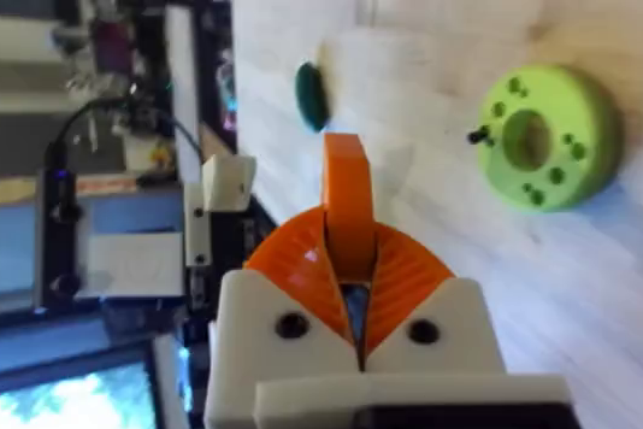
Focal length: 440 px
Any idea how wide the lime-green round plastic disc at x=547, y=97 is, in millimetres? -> 76 mm.
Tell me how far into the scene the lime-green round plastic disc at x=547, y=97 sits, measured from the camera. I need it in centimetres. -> 24.5 cm.
